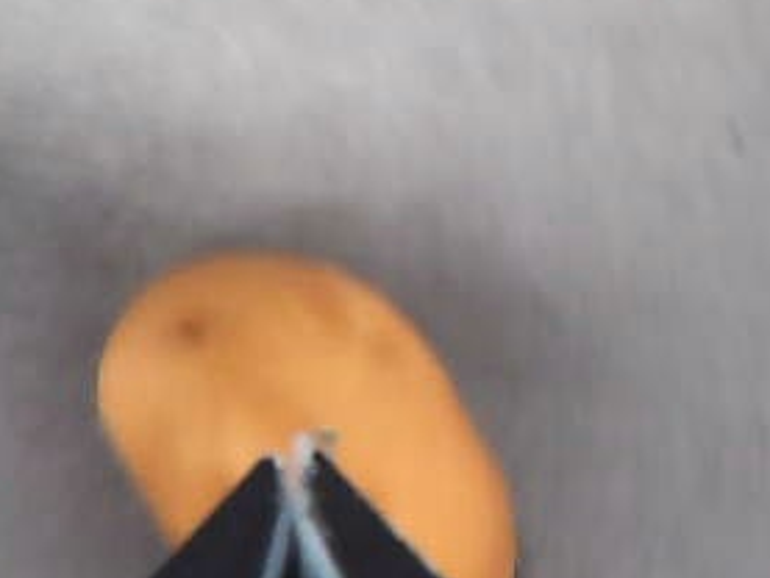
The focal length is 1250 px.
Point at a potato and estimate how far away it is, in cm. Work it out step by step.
Position in the image: (257, 373)
Endpoints: (99, 370), (495, 461)
Size in the image = √((495 - 99)² + (461 - 370)²) = 406 px
True size ≈ 7.5 cm
Distance = focal length × true size / size in the image = 1250 × 7.5 / 406 = 23.1 cm
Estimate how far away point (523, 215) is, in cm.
29.4
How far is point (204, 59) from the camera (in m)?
0.296
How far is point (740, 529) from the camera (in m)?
0.275
